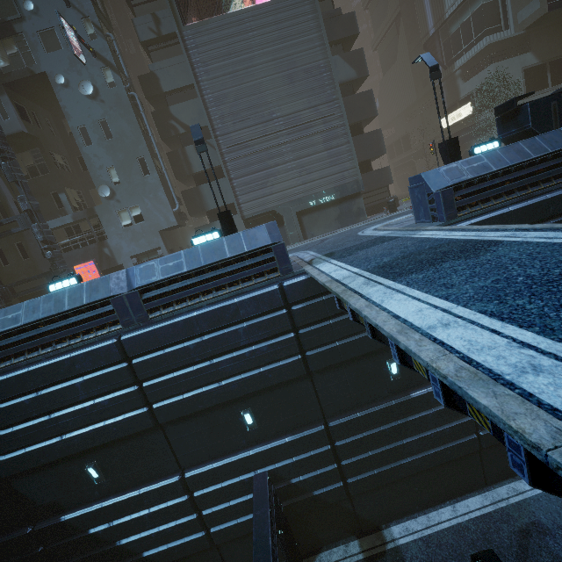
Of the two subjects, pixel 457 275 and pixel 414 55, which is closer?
pixel 457 275

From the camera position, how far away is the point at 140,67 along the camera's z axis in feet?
97.1

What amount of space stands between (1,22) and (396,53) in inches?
1788

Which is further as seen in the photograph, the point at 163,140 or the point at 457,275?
the point at 163,140

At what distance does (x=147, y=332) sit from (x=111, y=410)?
329 cm

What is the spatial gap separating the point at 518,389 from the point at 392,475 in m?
12.3

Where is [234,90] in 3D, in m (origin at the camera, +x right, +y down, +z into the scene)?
(-3.13, -12.71, 18.70)

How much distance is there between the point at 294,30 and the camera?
60.4 feet

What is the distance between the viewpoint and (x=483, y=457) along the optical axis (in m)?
12.4

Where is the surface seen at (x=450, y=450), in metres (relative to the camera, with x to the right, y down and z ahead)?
(7.18, 7.18, 11.88)

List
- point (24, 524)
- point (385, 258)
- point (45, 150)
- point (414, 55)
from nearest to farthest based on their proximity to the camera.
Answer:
point (385, 258) → point (24, 524) → point (45, 150) → point (414, 55)

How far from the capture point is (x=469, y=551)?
35.4 feet

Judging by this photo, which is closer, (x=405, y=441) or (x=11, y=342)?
(x=11, y=342)

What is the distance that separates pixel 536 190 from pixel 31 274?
30.4 metres

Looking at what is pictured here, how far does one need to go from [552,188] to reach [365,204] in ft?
46.6

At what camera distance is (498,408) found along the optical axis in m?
2.17

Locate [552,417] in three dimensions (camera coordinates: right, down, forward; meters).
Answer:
(1.90, 0.96, 1.97)

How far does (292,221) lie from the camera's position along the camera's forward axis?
67.5ft

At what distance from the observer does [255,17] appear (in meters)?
18.1

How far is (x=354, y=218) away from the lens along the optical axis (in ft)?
69.5

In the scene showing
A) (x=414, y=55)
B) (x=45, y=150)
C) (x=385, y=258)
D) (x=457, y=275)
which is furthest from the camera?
(x=414, y=55)

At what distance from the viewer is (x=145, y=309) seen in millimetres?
10078

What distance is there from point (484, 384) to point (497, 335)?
2.98ft
